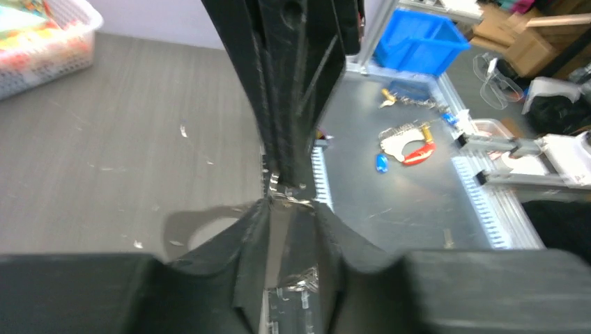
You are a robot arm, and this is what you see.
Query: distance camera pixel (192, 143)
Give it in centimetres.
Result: 57.7 centimetres
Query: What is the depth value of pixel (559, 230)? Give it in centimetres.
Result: 81.6 centimetres
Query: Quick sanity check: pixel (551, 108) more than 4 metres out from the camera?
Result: no
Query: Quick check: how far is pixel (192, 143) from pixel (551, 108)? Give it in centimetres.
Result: 299.1 centimetres
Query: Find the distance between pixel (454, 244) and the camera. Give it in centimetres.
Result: 58.3 centimetres
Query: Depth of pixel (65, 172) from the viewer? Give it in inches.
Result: 19.1 inches
